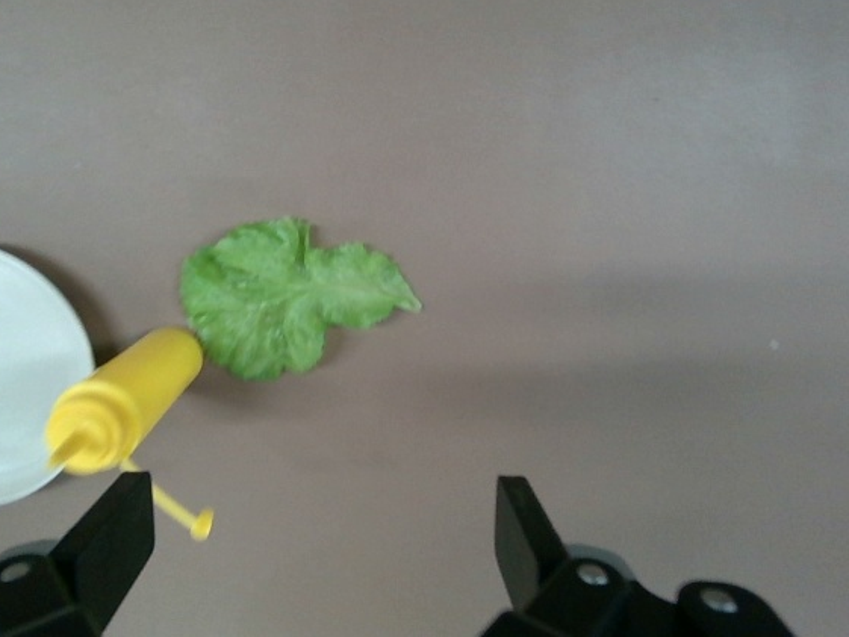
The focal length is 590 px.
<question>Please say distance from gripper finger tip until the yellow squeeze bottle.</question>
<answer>17.7 centimeters.</answer>
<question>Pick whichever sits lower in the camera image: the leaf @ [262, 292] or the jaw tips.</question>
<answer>The jaw tips.</answer>
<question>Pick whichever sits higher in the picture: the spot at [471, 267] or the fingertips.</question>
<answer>The spot at [471, 267].</answer>
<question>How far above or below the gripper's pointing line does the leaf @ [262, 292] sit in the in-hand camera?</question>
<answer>Up by 1.8 centimeters.</answer>
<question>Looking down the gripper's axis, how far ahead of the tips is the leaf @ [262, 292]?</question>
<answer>26.2 centimeters.</answer>
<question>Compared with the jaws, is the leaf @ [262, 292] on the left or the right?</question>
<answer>Left.</answer>
